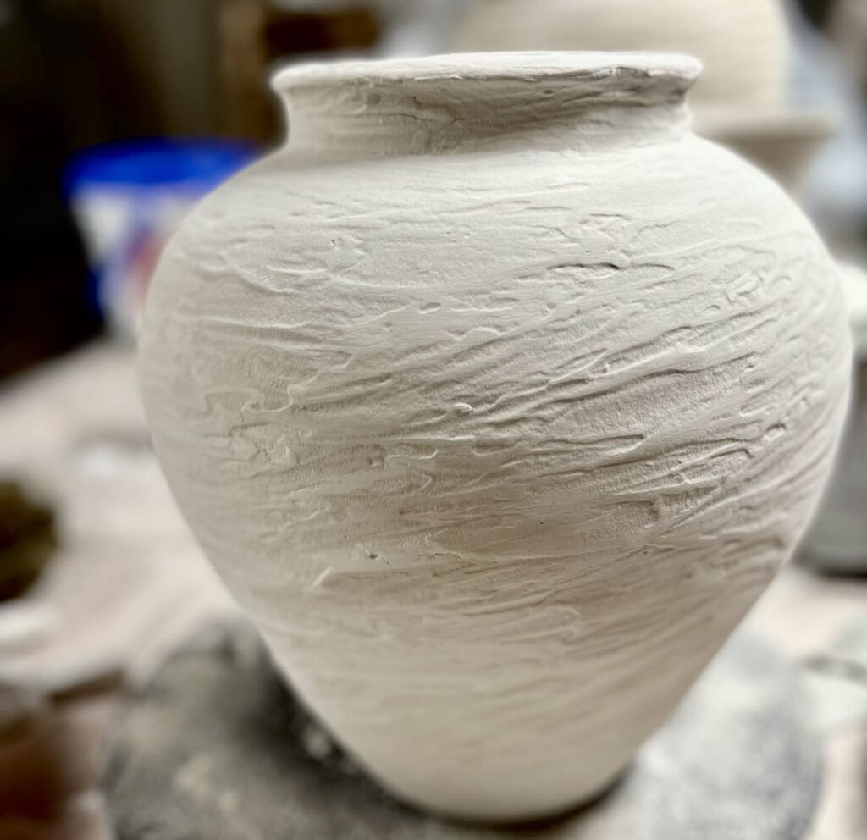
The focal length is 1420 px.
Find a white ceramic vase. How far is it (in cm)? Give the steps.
Pixel: (494, 406)
Opposite edges: (494, 817), (499, 58)
Size in the image = √((499 − 494)² + (817 − 58)²) = 759 px
Real size ≈ 29.0 cm
Depth = focal length × real size / size in the image = 1420 × 29.0 / 759 = 54.3 cm
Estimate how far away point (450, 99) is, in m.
0.54
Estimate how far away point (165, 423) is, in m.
0.57
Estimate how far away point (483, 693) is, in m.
0.58
